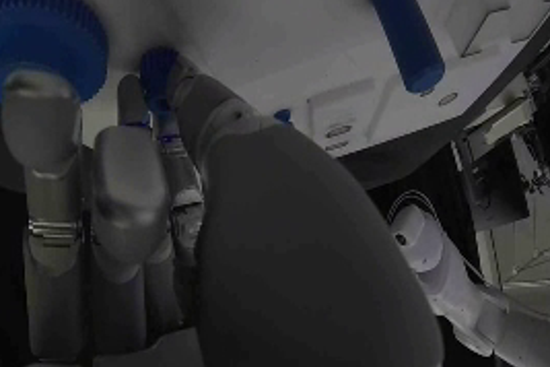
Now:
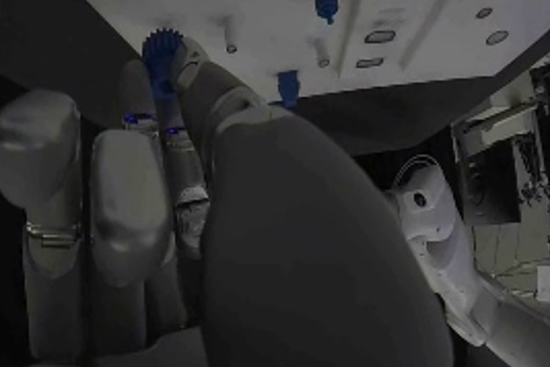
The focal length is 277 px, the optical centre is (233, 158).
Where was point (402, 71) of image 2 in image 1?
[369, 139]
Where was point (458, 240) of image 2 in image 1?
[450, 263]
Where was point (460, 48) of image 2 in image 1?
[416, 114]
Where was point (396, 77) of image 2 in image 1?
[365, 143]
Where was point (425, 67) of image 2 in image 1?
[389, 132]
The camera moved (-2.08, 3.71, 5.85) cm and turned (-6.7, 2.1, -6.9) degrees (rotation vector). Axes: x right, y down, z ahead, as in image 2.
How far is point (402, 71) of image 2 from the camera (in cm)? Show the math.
Match in image 1: (369, 139)
Lens distortion: too large to triangulate
Depth by eye ≈ 24.6 cm
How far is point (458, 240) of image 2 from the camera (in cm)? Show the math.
Match in image 1: (450, 263)
Lens distortion: too large to triangulate
Depth by eye ≈ 34.0 cm
